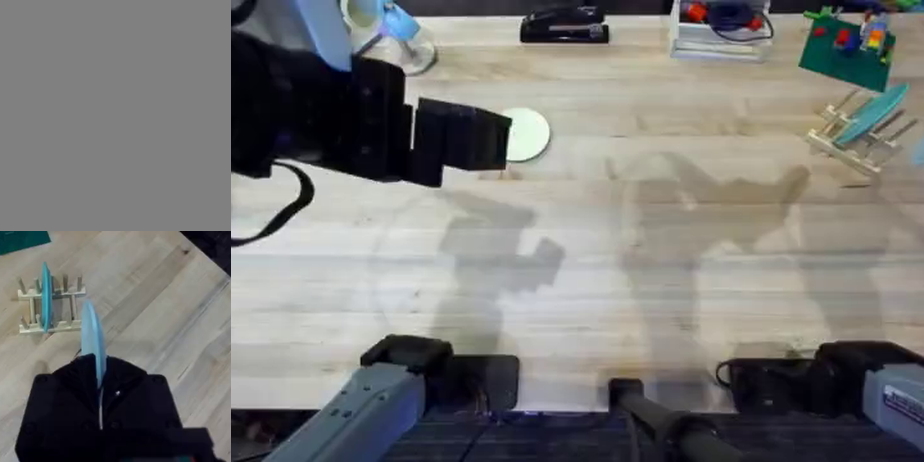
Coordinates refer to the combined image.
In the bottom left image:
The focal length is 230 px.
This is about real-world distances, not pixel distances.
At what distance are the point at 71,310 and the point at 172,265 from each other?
24.0 centimetres

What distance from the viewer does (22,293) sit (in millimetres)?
418

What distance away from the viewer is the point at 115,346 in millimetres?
449

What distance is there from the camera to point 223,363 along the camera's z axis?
0.484m

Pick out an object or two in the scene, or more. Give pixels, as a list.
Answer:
- light blue plate (93, 340)

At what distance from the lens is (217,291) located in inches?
20.43

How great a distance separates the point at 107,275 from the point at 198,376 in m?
0.268

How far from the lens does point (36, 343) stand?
42.2 centimetres

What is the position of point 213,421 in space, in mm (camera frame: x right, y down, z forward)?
(181, 139, 454)

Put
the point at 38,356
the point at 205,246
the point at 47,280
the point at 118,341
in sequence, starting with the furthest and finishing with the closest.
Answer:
1. the point at 205,246
2. the point at 118,341
3. the point at 38,356
4. the point at 47,280

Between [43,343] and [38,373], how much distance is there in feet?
0.184

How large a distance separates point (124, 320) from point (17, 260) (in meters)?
0.243

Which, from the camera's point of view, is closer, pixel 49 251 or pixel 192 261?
pixel 49 251

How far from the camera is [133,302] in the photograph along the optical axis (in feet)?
1.563

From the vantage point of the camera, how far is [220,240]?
1691 millimetres

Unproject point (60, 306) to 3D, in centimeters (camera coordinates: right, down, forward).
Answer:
(-10.7, -7.6, 44.5)

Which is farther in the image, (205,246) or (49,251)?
(205,246)

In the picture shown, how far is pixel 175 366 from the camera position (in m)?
0.464
